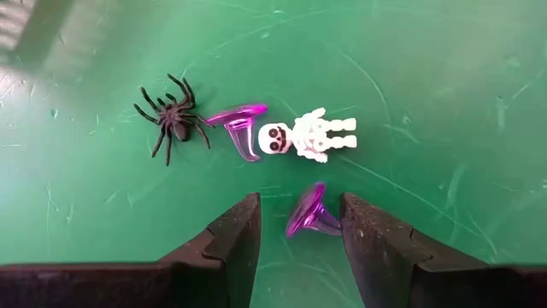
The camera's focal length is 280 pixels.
Copying the photo's arrangement of the black spider and the white skeleton onto a shelf, which side would the white skeleton occupy, left or right?
[A] left
[B] right
B
Splitting the image with a vertical line between the white skeleton and the black spider, is the black spider in the right or left part?
[A] left
[B] right
A
